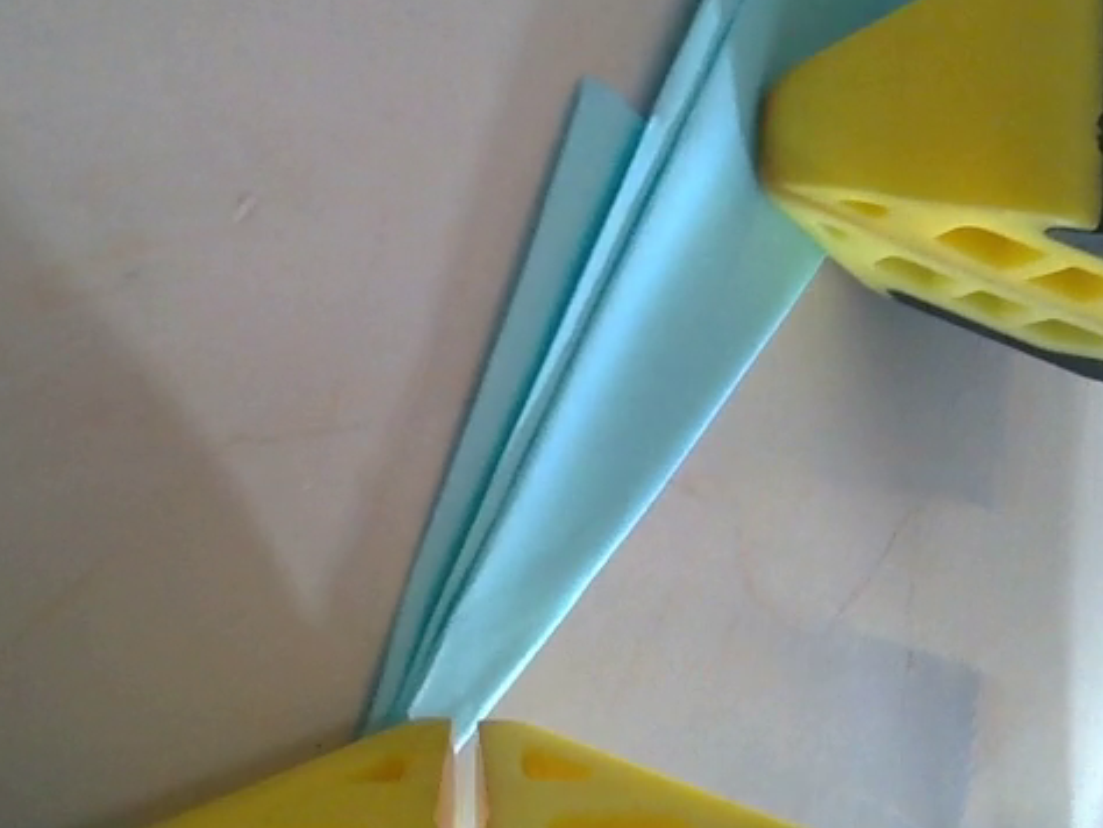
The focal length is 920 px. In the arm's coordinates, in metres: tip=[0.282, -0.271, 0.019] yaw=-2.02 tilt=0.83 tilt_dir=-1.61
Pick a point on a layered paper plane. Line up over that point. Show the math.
Layered paper plane: pixel (629, 368)
Going straight down, the gripper lands at: (432, 753)
Gap right in the picture ≈ 0.031 m
Gap up in the picture ≈ 0.038 m
Picture right, in the arm's axes = (cos(yaw), sin(yaw)) = (cos(-2.02), sin(-2.02)) = (-0.434, -0.901)
Picture up, in the arm's axes = (-sin(yaw), cos(yaw)) = (0.901, -0.434)
Move = gap right * picture right + gap up * picture up = 0.031 * (-0.434, -0.901) + 0.038 * (0.901, -0.434) = (0.021, -0.044) m
New position = tip + move = (0.282, -0.271) + (0.021, -0.044) = (0.303, -0.315) m
Length of the move = sqrt(0.021^2 + (-0.044)^2) = 0.049 m
Lined up before moving (within 0.02 m)? 0.049 >= 0.02, so no
